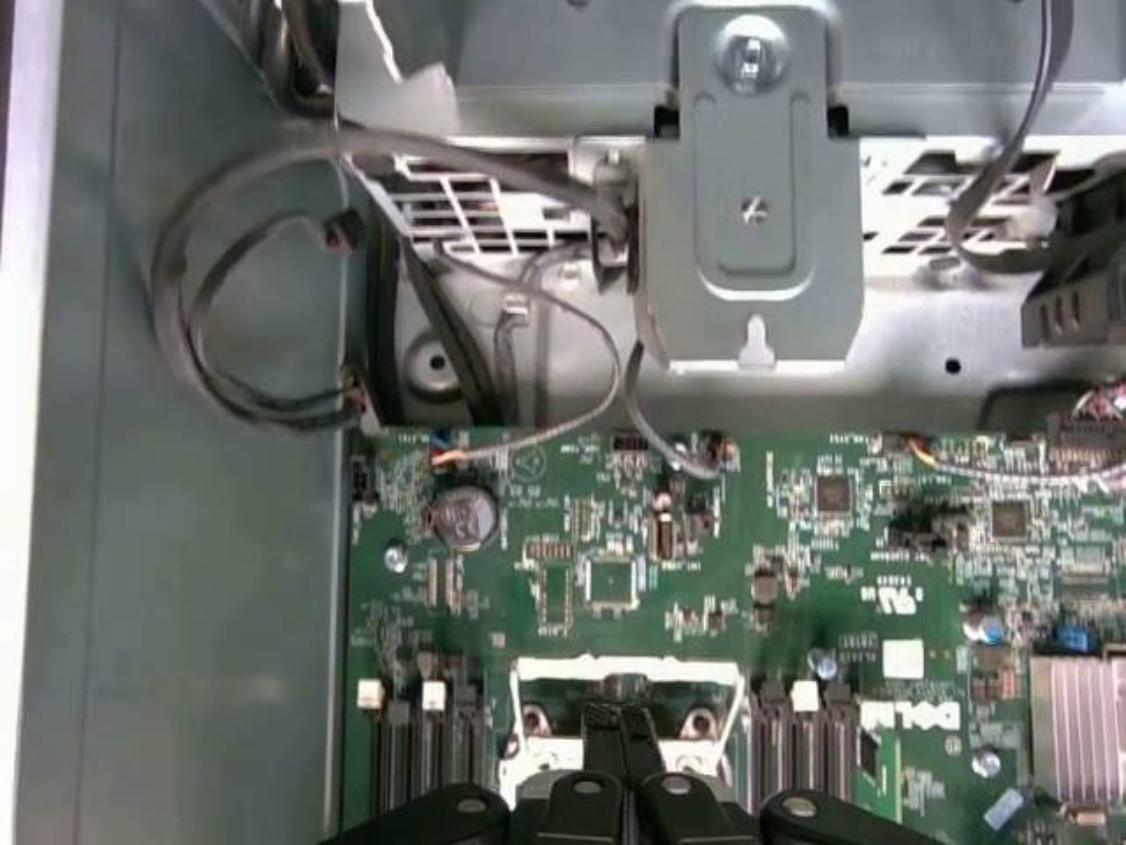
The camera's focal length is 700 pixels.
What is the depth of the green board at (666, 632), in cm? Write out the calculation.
Actual span: about 23.2 cm
Endpoints: (348, 624), (1044, 642)
Span in the image = sqrt((1044 - 348)^2 + (642 - 624)^2) = 696 px
Depth = focal length * actual span / span in the image = 700 * 23.2 / 696 = 23.3 cm
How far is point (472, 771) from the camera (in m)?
0.228
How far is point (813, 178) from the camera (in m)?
0.156
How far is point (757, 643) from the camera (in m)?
0.230
